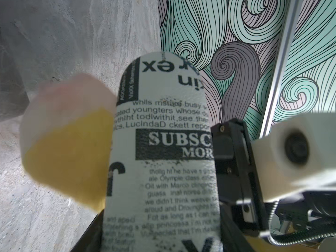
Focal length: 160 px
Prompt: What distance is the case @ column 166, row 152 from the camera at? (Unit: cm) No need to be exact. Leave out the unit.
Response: 9

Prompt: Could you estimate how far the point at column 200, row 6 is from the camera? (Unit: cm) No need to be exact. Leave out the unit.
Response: 55

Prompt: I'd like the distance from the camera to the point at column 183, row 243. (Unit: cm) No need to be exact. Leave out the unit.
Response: 8

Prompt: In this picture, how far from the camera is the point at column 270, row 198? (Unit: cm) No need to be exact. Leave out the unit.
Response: 14

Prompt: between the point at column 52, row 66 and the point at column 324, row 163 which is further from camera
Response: point at column 52, row 66

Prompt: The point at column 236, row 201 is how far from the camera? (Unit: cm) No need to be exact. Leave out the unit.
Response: 13

